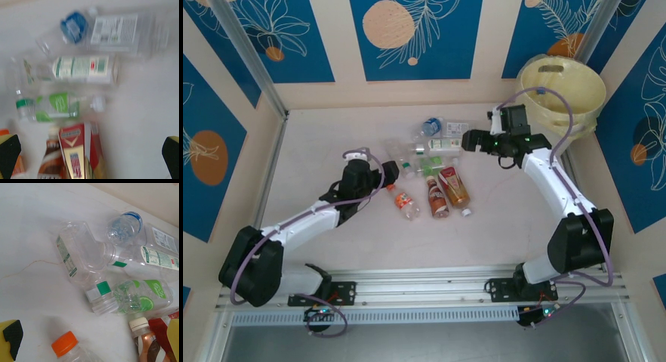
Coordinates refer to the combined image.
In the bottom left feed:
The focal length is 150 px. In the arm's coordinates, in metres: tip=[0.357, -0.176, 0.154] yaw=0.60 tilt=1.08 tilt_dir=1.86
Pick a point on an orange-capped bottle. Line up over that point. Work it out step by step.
Orange-capped bottle: at (65, 346)
Where the gripper would land: (44, 344)
Offset right in the image ≈ 0.017 m
Offset up in the image ≈ -0.003 m
Image right, in the arm's axes = (cos(yaw), sin(yaw)) = (cos(0.60), sin(0.60)) = (0.825, 0.565)
Image up, in the arm's axes = (-sin(yaw), cos(yaw)) = (-0.565, 0.825)
Move = offset right · image right + offset up · image up = 0.017 · (0.825, 0.565) + (-0.003) · (-0.565, 0.825) = (0.016, 0.007) m
Target = tip + move = (0.357, -0.176) + (0.016, 0.007) = (0.373, -0.169) m
Distance to move = √(0.016² + 0.007²) = 0.017 m
Lined up before moving (within 0.02 m)? 0.017 < 0.02, so yes
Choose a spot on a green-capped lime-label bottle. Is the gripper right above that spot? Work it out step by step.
Green-capped lime-label bottle: at (136, 296)
Where the gripper would land: (44, 344)
Offset right in the image ≈ 0.123 m
Offset up in the image ≈ 0.071 m
Image right, in the arm's axes = (cos(yaw), sin(yaw)) = (cos(0.60), sin(0.60)) = (0.825, 0.565)
Image up, in the arm's axes = (-sin(yaw), cos(yaw)) = (-0.565, 0.825)
Move = offset right · image right + offset up · image up = 0.123 · (0.825, 0.565) + 0.071 · (-0.565, 0.825) = (0.061, 0.128) m
Target = tip + move = (0.357, -0.176) + (0.061, 0.128) = (0.418, -0.048) m
Distance to move = √(0.061² + 0.128²) = 0.142 m
Lined up (within 0.02 m)? 0.142 ≥ 0.02, so no
